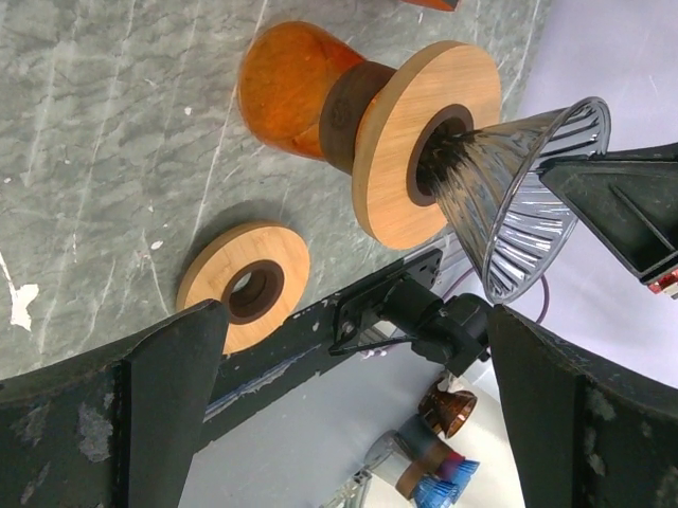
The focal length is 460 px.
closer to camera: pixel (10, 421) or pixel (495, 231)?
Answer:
Pixel (10, 421)
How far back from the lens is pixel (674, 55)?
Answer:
51.6 centimeters
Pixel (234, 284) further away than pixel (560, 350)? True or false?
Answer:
True
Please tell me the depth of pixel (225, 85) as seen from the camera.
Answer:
30.5 centimeters
